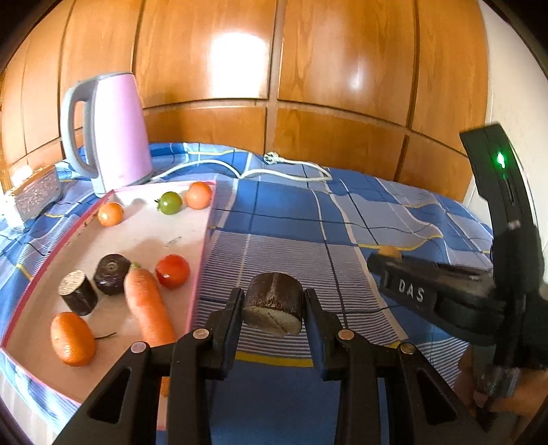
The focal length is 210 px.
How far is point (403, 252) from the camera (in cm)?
25.1
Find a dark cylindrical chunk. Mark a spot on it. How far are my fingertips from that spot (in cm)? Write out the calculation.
Where the fingertips would meet: at (271, 292), depth ≈ 13.1 cm
Dark cylindrical chunk: at (273, 303), depth ≈ 9.5 cm
Ahead = object depth − fingertip depth = 9.5 − 13.1 = -3.6 cm
Right of the fingertips ≈ 0.1 cm
Down from the fingertips ≈ -0.4 cm
Straight-line distance = √(ahead² + right² + down²) = √((-3.6)² + 0.1² + (-0.4)²) = 3.6 cm
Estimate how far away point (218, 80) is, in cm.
38.9
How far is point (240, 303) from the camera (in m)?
0.102
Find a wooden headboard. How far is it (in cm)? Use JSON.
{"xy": [372, 87], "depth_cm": 38.8}
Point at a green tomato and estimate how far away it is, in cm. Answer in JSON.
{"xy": [170, 203], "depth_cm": 24.7}
